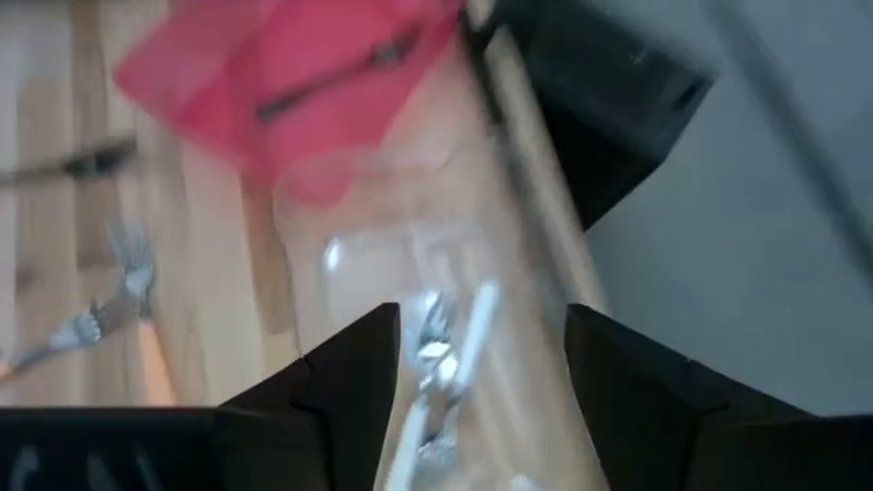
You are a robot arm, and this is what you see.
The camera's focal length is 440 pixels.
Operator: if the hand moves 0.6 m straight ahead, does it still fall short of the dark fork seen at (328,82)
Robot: No.
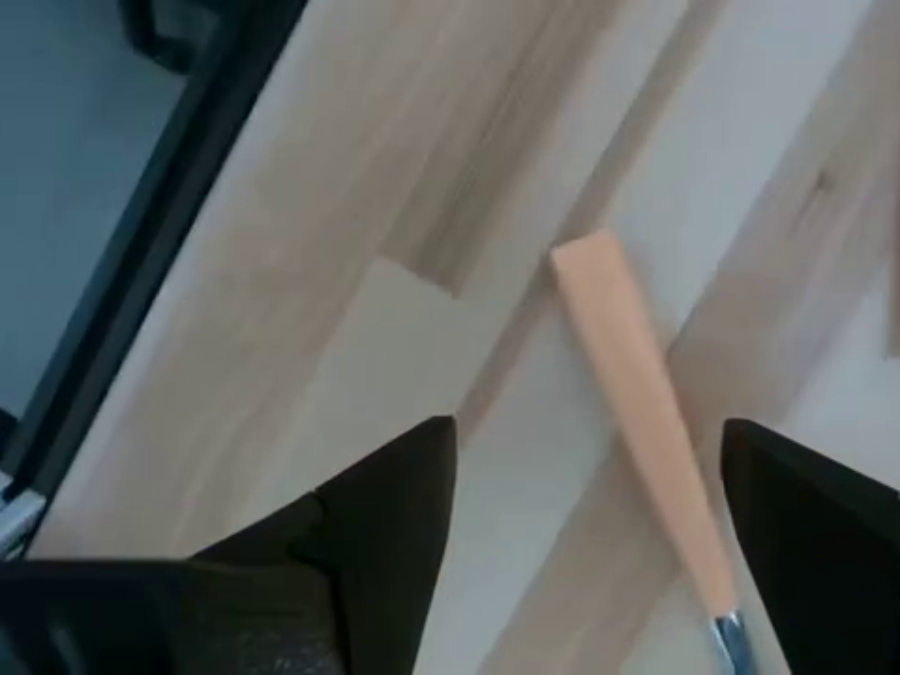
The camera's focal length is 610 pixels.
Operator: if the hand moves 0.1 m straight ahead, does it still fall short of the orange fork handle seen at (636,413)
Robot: No.
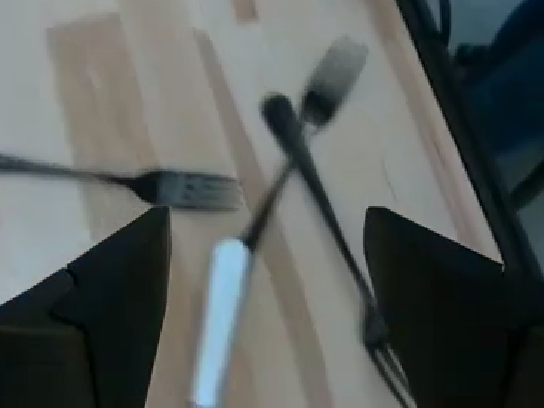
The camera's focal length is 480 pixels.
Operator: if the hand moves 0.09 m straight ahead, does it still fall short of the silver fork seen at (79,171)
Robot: Yes.
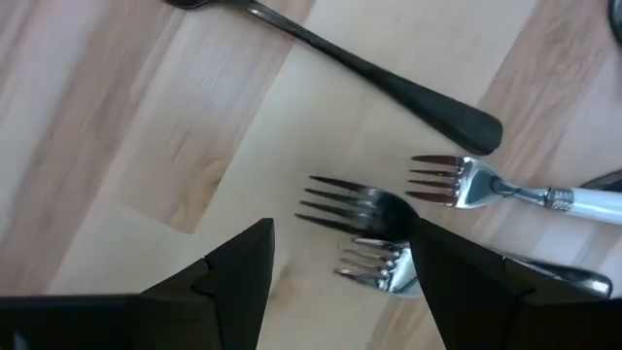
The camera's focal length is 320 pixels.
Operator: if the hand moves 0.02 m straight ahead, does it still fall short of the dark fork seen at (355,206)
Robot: Yes.
